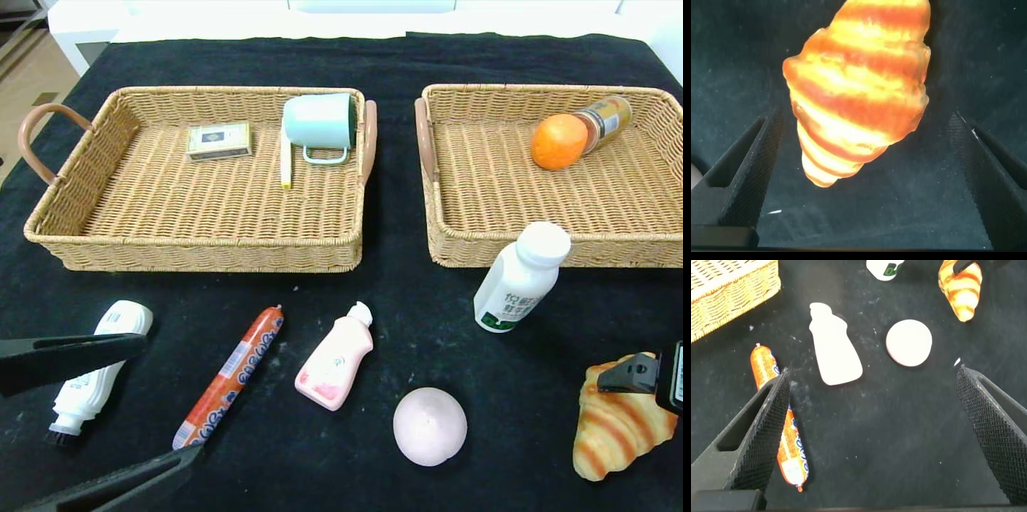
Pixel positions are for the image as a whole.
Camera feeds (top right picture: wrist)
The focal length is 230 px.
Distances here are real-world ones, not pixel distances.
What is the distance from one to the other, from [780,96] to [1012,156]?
13.9 centimetres

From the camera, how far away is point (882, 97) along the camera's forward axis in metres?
0.110

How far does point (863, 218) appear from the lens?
226 millimetres

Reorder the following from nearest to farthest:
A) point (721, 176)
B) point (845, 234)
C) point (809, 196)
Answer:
point (721, 176) < point (809, 196) < point (845, 234)

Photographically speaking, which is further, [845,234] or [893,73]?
[845,234]

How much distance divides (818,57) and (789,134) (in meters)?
0.087

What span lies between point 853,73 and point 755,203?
0.229ft

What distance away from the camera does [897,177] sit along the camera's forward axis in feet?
0.632

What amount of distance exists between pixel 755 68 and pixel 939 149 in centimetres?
14.4

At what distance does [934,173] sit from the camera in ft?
0.612

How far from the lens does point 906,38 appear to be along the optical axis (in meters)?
0.108

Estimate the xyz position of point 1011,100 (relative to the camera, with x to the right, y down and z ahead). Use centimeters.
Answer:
(9.7, -1.6, 14.9)

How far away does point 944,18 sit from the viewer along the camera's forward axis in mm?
126

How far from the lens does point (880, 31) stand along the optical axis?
103mm

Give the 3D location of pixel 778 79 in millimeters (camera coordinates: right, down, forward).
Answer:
(-55, -31, 153)

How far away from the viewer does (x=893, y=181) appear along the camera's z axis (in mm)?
195

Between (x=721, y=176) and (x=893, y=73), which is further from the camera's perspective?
(x=893, y=73)
